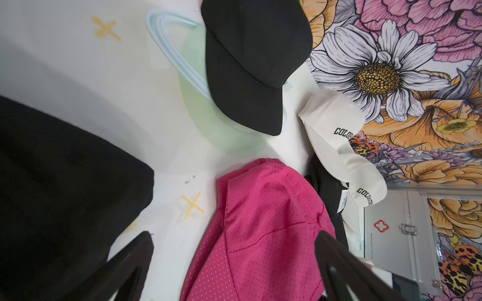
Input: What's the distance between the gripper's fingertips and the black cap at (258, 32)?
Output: The black cap at (258, 32) is 10.6 inches away.
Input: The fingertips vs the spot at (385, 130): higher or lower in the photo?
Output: In the photo, the fingertips appear lower than the spot at (385, 130).
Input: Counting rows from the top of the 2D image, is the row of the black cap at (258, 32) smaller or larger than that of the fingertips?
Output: The row number is smaller for the black cap at (258, 32).
